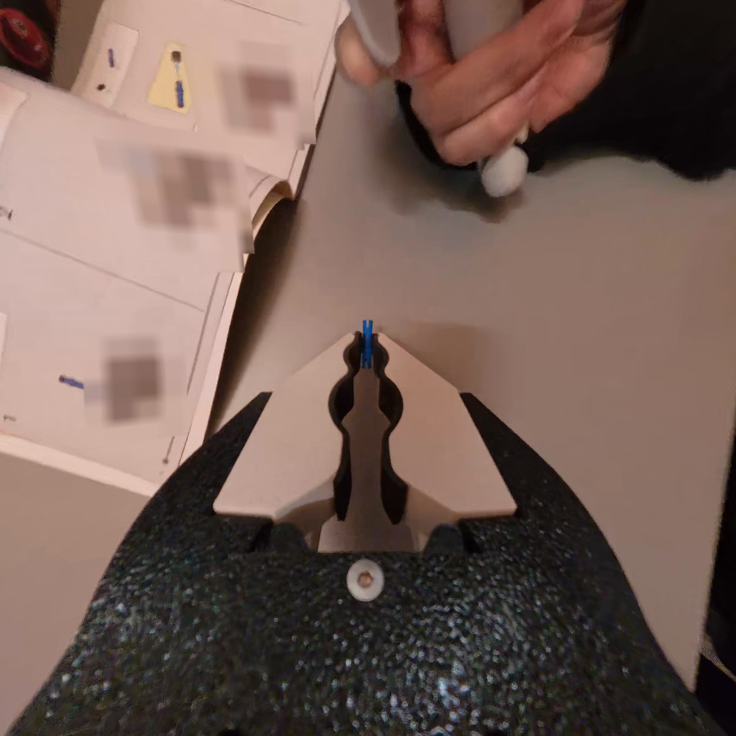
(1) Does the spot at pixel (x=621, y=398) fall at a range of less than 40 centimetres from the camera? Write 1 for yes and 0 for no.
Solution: 1
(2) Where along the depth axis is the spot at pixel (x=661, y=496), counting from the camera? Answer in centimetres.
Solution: It's about 18.4 centimetres away.
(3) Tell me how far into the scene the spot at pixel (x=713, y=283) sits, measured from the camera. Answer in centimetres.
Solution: Around 19.2 centimetres.
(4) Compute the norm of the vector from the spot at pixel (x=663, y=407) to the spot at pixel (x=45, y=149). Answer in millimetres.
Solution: Close to 336 millimetres.
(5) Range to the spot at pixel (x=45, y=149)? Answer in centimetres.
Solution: That's 12.7 centimetres.
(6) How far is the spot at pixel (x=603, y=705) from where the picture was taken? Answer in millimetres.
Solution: About 38 millimetres from the camera.
